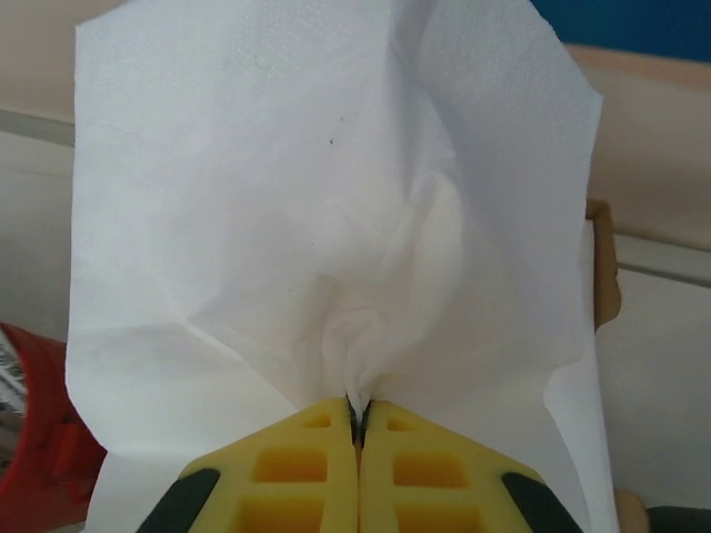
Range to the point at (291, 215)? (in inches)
About 4.0 inches.

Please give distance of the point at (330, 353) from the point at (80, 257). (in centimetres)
I get 7.6 centimetres.

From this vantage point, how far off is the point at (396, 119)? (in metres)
Close to 0.090 metres.

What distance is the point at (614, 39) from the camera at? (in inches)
Roughly 7.0 inches from the viewpoint.

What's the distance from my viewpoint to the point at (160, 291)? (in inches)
4.5 inches or so.

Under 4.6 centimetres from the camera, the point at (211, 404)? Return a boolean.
False

